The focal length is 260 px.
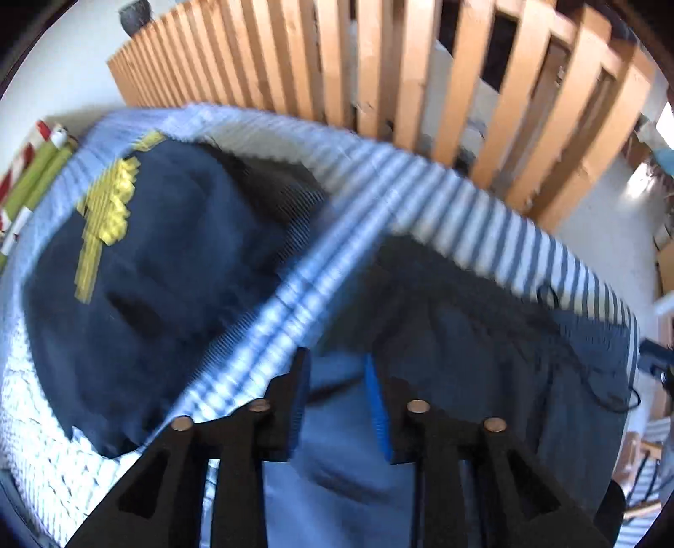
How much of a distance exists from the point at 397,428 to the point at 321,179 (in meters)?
0.246

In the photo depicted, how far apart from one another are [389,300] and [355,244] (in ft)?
0.188

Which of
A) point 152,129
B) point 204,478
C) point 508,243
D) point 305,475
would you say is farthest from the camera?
point 152,129

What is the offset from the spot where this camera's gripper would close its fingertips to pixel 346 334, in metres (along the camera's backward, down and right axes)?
(-0.064, 0.003, 0.007)

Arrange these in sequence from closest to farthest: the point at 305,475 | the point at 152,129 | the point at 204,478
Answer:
the point at 204,478
the point at 305,475
the point at 152,129

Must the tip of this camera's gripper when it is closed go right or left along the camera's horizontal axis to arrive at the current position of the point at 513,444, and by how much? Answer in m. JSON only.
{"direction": "right", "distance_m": 0.050}

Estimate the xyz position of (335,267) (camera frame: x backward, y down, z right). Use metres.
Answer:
(-0.216, -0.015, -0.003)

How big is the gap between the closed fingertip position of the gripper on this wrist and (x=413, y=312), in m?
0.092

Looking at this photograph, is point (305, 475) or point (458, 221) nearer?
point (305, 475)

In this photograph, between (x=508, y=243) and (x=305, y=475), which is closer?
(x=305, y=475)

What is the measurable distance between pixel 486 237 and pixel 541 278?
7.2 centimetres

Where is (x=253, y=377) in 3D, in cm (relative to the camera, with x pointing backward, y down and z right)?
(-19.0, 7.4, -6.8)

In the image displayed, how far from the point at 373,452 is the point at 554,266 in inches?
9.96

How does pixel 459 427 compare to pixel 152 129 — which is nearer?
pixel 459 427

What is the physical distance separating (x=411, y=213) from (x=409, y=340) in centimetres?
11.9

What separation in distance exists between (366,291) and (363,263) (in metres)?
0.025

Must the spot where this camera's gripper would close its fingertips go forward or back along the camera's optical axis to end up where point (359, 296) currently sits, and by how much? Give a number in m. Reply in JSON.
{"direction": "forward", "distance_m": 0.075}

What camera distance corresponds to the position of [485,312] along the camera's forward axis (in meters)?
0.193

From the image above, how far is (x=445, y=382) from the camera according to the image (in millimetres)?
170

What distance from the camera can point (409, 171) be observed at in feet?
0.841

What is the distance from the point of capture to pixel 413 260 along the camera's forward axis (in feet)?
0.703

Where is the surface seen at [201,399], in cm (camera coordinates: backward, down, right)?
(-18.3, 9.8, -11.7)

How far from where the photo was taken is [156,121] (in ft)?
1.409

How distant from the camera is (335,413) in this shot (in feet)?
0.541

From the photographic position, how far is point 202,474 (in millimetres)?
53

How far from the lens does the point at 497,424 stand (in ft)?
0.199

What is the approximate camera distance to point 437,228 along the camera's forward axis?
22.3 centimetres
